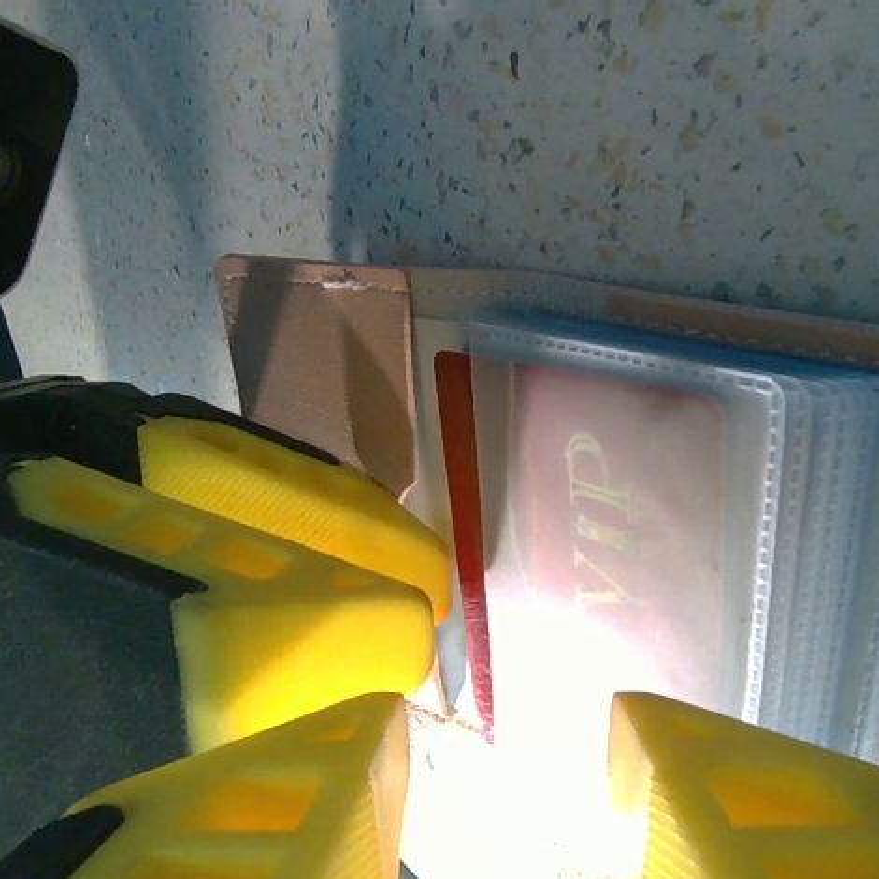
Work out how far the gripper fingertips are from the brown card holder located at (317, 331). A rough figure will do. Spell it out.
ten centimetres
